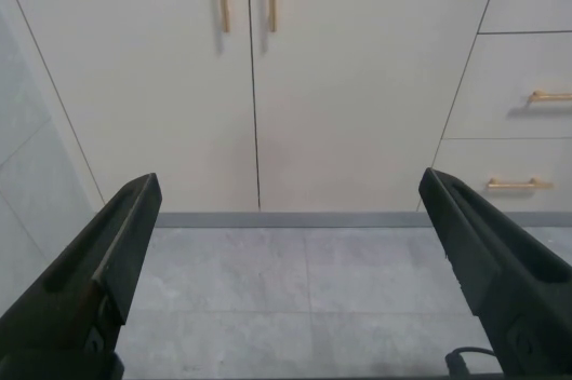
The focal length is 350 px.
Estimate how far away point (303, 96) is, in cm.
71.2
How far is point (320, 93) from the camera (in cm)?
70.7
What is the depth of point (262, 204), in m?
0.914
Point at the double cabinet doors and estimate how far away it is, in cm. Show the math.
Pixel: (245, 86)
Opposite edges: (64, 105), (450, 105)
Apparent span = 450 - 64 = 386 px
Actual span ≈ 80.2 cm
Distance from the camera = focal length × actual span / apparent span = 350 × 80.2 / 386 = 72.7 cm
